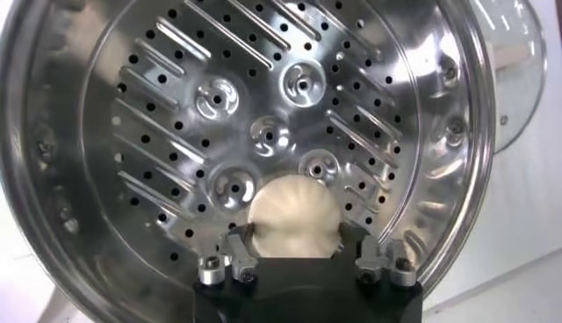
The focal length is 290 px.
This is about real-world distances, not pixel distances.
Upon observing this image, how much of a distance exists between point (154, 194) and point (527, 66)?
56.8 cm

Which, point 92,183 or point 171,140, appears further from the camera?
point 171,140

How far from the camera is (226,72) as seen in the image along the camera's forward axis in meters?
0.227

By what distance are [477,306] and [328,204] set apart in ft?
1.226

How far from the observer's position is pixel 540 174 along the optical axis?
0.478 m

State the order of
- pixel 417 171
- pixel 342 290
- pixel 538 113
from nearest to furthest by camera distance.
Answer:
pixel 342 290 → pixel 417 171 → pixel 538 113

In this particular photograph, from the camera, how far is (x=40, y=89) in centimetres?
16.1

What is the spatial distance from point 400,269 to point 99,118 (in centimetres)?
21.8

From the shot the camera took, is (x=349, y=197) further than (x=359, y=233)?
Yes

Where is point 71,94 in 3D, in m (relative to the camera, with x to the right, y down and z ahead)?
(-0.139, -0.045, 0.186)

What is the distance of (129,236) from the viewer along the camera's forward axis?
20.7cm

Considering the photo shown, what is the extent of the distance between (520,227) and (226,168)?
0.520 metres

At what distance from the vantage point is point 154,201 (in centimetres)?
22.1

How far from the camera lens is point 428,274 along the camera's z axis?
195mm

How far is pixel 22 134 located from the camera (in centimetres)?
14.5

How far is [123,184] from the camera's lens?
0.698ft

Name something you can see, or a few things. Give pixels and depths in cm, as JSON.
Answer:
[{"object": "perforated tray", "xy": [263, 96], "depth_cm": 23.4}, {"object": "bun", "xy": [292, 216], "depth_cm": 23.3}]

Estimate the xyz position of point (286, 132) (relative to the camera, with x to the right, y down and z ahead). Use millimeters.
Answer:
(2, -25, 239)
